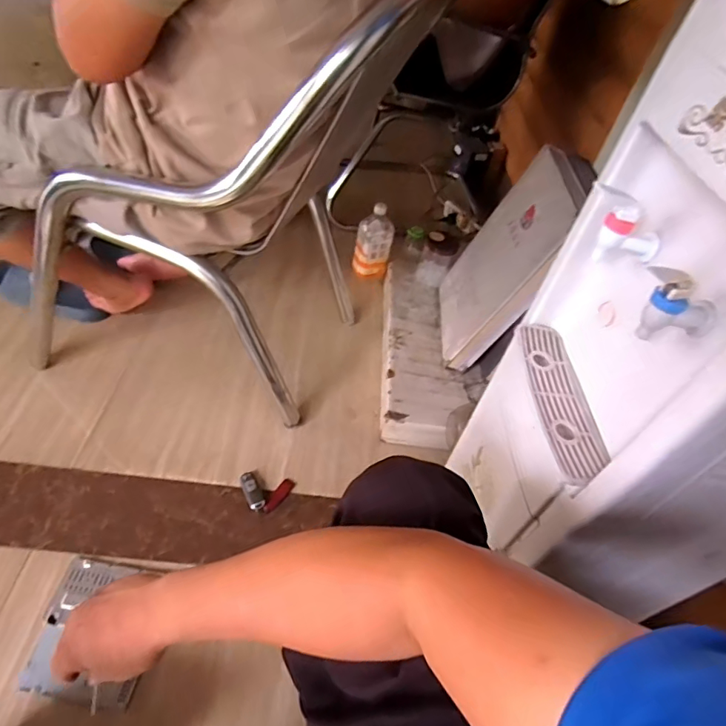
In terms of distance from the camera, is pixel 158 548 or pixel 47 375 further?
pixel 47 375

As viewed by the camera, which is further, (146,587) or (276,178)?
(276,178)

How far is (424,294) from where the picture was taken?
130.3 cm

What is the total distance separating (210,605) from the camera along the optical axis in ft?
1.228

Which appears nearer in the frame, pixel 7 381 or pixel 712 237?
pixel 712 237

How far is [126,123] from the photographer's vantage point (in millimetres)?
645

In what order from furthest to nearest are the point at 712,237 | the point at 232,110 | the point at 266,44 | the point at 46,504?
the point at 46,504 → the point at 232,110 → the point at 266,44 → the point at 712,237

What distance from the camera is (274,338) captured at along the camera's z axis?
1226 mm

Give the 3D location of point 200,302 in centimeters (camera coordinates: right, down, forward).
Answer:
(-42.2, -15.7, 126.6)

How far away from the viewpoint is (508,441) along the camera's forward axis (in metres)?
0.633

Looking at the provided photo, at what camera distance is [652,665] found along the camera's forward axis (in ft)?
0.651

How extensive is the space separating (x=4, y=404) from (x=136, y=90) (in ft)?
2.375

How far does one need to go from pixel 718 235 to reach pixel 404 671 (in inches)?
16.64

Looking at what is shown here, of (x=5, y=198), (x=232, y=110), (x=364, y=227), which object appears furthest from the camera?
(x=364, y=227)

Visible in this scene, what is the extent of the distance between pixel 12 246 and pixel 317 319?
66.0 centimetres

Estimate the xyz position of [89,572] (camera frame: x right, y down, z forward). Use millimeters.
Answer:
(-442, 338, 788)

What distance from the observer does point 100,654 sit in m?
0.402

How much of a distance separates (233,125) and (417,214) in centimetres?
123.8

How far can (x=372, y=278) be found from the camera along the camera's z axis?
1470 millimetres

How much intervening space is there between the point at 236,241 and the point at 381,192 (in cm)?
117.0

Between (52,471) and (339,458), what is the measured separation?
53.8cm

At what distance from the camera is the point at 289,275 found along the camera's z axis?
1.486 meters

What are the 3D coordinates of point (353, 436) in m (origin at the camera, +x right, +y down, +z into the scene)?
(-0.020, 0.159, 1.054)
